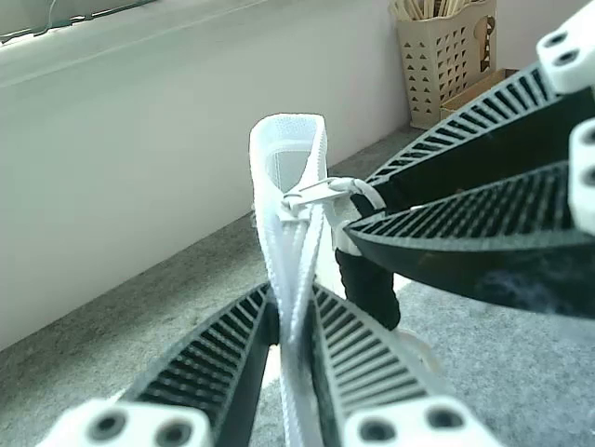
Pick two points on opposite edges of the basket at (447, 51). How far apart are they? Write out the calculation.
Physical size ≈ 15.3 cm
Opposite edges: (403, 72), (494, 58)
Size in pixels = √((494 − 403)² + (72 − 58)²) = 92 px
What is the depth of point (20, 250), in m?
0.44
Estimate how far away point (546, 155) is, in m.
0.11
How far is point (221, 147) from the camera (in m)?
0.52
